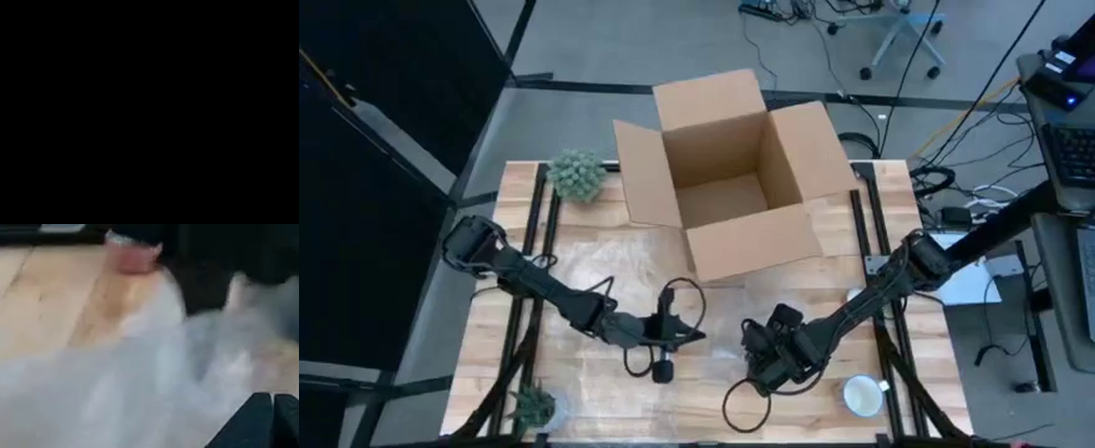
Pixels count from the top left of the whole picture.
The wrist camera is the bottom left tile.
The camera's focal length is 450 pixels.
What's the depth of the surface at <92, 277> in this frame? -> 501 millimeters
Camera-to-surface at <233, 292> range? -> 449 millimeters
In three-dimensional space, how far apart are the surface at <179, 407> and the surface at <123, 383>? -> 52 millimeters
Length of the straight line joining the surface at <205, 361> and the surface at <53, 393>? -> 120 millimeters
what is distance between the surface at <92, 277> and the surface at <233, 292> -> 155 millimeters
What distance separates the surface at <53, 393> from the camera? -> 360 millimeters
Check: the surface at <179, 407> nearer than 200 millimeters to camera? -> no
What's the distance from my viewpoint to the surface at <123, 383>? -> 359 millimeters
